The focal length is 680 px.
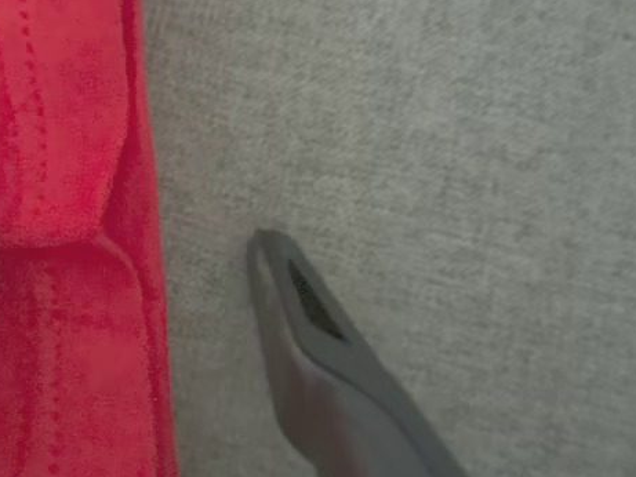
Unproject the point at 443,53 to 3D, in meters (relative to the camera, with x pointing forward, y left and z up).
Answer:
(0.109, -0.018, 0.028)

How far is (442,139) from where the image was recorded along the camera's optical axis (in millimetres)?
108

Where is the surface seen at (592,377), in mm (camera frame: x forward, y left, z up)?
(105, -36, -19)

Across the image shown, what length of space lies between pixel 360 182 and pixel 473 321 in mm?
25

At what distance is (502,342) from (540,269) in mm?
12

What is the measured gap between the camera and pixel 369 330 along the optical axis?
0.102 meters

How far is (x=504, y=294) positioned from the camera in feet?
0.346

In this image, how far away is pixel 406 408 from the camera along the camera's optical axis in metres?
0.078

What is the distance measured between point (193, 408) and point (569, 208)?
0.061 meters

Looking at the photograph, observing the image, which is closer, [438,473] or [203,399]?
[438,473]

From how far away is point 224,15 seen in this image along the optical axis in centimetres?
10.5

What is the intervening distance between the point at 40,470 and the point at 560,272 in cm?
8.0

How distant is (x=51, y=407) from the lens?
3.75 inches

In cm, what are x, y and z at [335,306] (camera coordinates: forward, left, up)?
(9.1, -0.2, -0.9)

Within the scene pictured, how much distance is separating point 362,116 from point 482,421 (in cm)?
4.6

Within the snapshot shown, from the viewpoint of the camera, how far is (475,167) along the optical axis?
4.26 inches

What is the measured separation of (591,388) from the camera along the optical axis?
0.342ft

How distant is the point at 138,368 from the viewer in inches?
3.84

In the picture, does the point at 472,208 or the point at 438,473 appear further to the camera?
the point at 472,208

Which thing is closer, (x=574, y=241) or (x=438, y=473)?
(x=438, y=473)
